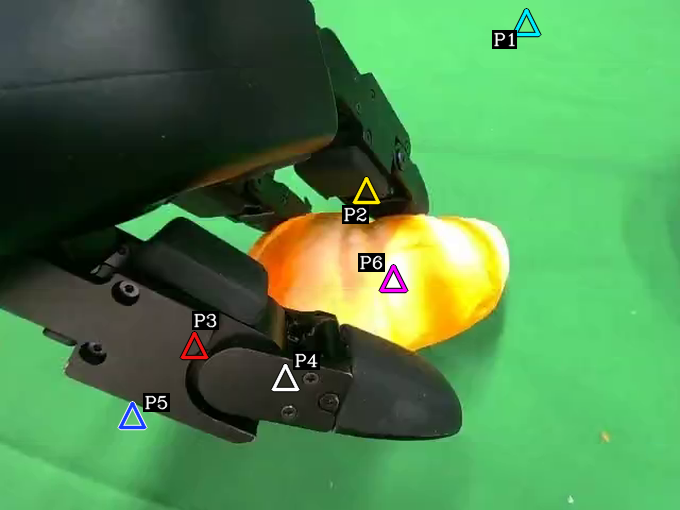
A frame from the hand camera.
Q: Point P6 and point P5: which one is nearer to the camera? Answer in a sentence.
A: Between point P6 and point P5, the lens is nearest to point P6.
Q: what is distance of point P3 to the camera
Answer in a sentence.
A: In this image, the depth of point P3 is roughly 8.2 centimeters.
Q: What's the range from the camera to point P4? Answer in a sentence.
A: From the look of it, point P4 is 8.7 centimeters from the camera.
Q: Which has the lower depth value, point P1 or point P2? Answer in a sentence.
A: Comparing point P1 with point P2, the nearer to the camera is point P2.
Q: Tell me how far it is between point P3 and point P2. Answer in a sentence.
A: Point P2 lies at a distance from point P3 of about 7.7 centimeters.
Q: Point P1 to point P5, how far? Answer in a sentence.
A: In the real scene, point P1 and point P5 are separated by 40.5 centimeters, point to point.
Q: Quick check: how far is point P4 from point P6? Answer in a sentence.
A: The distance separating point P4 and point P6 is roughly 5.7 centimeters.
